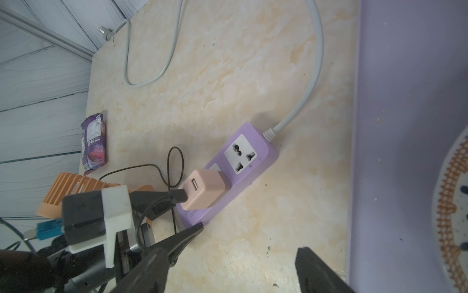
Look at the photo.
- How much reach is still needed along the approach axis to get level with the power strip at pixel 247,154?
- 102 mm.
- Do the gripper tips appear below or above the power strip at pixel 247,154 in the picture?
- Below.
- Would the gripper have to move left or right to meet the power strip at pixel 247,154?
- Right.
